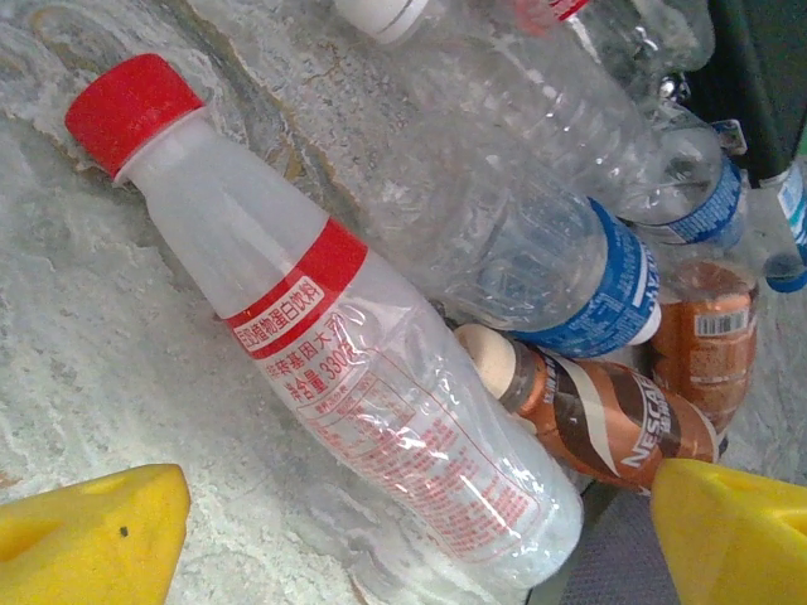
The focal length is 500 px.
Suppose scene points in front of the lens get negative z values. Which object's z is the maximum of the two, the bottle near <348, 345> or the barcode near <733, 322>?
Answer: The bottle.
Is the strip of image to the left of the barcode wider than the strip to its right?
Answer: Yes.
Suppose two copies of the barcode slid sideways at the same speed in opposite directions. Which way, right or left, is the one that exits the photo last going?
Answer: Left.
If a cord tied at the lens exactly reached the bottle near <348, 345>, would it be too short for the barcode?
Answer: Yes.
